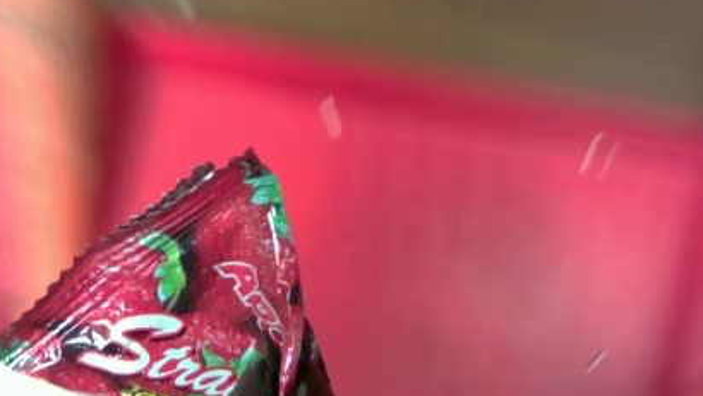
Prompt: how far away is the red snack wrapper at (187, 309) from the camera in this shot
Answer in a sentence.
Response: The red snack wrapper at (187, 309) appears at a camera distance of 4.1 inches.

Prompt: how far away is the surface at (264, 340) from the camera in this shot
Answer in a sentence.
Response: The surface at (264, 340) appears at a camera distance of 4.0 inches.

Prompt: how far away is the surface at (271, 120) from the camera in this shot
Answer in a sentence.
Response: The surface at (271, 120) appears at a camera distance of 8.3 inches.

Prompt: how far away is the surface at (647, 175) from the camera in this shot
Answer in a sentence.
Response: The surface at (647, 175) appears at a camera distance of 10.2 inches.

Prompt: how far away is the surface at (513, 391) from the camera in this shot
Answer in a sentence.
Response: The surface at (513, 391) appears at a camera distance of 9.6 inches.

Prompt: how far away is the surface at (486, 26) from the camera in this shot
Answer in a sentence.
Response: The surface at (486, 26) appears at a camera distance of 9.4 inches.

